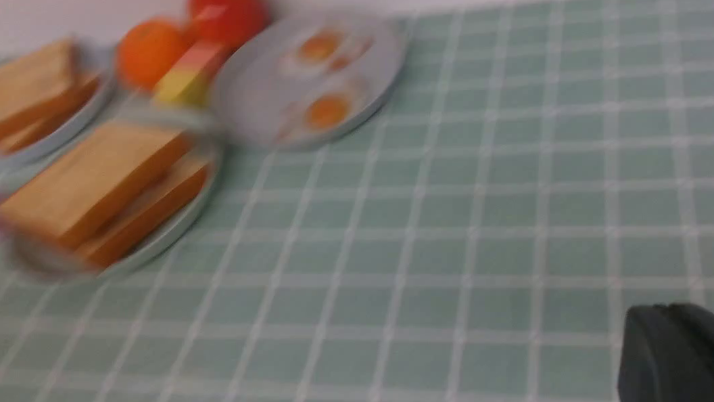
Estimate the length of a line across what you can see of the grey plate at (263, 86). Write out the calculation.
Physical size: about 19.1 cm
Opposite edges: (225, 131), (393, 27)
Apparent size = sqrt((393 - 225)^2 + (131 - 27)^2) = 198 px
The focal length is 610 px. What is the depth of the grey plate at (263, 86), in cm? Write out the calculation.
Distance from the camera = focal length * physical size / apparent size = 610 * 19.1 / 198 = 58.8 cm
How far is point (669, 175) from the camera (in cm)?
44.2
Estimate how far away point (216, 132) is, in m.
0.559
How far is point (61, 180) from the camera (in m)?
0.481
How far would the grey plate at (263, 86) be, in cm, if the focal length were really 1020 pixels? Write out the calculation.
Distance from the camera = focal length * physical size / apparent size = 1020 * 19.1 / 198 = 98.4 cm
